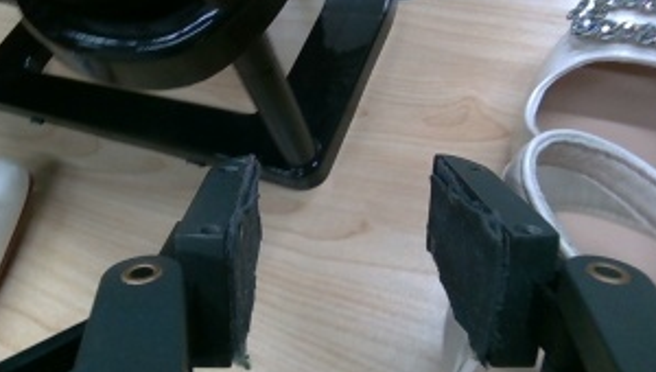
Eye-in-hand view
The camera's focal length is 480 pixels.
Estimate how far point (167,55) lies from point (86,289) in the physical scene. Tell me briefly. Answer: That's roughly 0.142 m.
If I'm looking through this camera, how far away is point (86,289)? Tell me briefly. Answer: Roughly 0.228 m.
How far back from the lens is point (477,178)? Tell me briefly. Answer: 0.093 m from the camera.
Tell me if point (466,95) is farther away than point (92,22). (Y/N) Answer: Y
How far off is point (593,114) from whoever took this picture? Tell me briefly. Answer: Its depth is about 0.198 m.
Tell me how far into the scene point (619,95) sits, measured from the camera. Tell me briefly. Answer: The camera is 0.195 m from point (619,95).
